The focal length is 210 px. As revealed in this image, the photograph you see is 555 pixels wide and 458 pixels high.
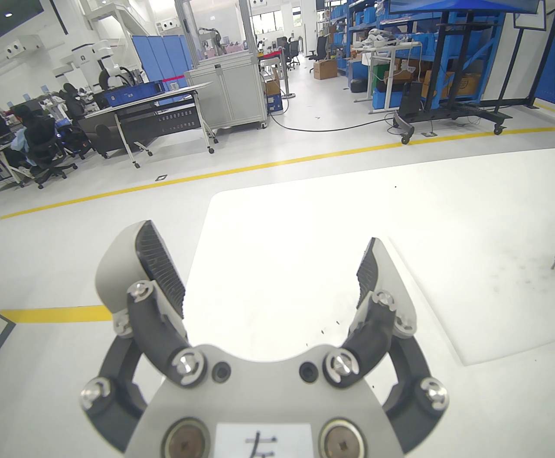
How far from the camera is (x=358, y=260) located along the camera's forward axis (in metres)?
0.321

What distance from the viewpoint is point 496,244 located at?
296 millimetres

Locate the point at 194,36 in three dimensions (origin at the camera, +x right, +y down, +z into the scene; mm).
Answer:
(-935, -2388, 2416)

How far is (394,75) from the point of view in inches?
98.46

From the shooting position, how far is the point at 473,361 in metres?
0.207

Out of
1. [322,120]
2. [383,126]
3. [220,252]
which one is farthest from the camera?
[322,120]

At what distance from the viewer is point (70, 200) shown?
2388 mm

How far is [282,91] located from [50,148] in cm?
426.0

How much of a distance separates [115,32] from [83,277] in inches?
250.02

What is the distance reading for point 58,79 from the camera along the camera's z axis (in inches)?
116.84

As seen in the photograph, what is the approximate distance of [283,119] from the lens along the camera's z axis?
126.38 inches

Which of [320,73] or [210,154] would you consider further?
[320,73]

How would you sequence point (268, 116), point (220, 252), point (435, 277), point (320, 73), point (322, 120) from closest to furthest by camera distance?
point (435, 277) < point (220, 252) < point (322, 120) < point (268, 116) < point (320, 73)

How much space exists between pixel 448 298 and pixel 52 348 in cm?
179.0

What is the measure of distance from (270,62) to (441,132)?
320.7cm

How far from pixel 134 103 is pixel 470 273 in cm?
302.8

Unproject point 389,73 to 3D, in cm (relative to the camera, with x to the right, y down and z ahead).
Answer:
(150.1, -196.0, 246.4)

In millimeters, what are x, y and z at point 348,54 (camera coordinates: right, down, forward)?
(1786, -3956, 4462)

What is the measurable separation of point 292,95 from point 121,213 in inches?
156.41

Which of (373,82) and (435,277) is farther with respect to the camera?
(373,82)

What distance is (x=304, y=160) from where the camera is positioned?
6.954 feet

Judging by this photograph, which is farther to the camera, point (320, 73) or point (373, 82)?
point (320, 73)

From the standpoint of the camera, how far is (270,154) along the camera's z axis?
235.7 centimetres
